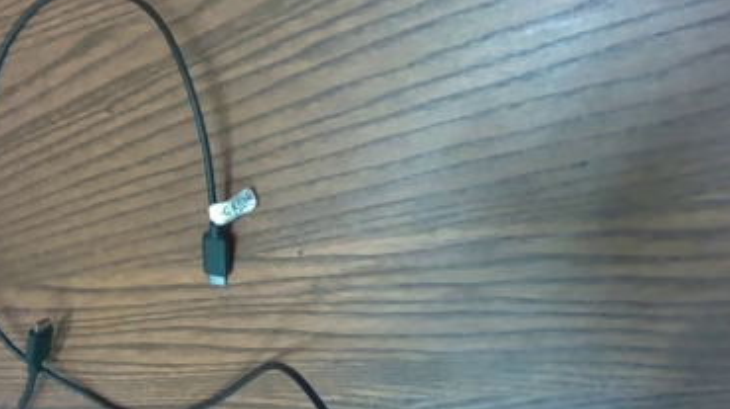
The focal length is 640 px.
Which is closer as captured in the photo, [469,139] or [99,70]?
[469,139]

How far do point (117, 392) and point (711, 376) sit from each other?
28.1cm

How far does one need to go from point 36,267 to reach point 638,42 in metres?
0.312

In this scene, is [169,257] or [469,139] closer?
[469,139]

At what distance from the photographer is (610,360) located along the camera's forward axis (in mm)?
253

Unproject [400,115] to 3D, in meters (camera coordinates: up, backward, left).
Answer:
(0.036, -0.263, -0.014)

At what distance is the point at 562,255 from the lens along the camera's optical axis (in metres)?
0.252

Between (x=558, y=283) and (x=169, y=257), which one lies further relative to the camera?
(x=169, y=257)

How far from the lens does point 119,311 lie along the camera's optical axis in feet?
1.078

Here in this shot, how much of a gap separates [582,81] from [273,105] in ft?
0.415

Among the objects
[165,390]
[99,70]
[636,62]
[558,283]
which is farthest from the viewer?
[165,390]

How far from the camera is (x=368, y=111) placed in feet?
0.878

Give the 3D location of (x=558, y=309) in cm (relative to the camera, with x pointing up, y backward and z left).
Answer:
(-4.1, -25.6, -7.6)

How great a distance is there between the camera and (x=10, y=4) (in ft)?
1.046

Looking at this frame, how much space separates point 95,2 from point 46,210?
0.113 m

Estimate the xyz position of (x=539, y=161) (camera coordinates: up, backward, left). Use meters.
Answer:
(0.017, -0.249, -0.066)

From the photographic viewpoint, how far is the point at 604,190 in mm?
243

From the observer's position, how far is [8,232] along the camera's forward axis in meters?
0.345

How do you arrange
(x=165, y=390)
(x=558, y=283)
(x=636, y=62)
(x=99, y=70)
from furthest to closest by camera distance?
(x=165, y=390)
(x=99, y=70)
(x=558, y=283)
(x=636, y=62)

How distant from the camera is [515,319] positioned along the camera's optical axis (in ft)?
0.860

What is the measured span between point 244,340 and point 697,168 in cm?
20.6

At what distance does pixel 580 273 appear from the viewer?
0.823ft

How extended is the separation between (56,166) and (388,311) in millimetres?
189
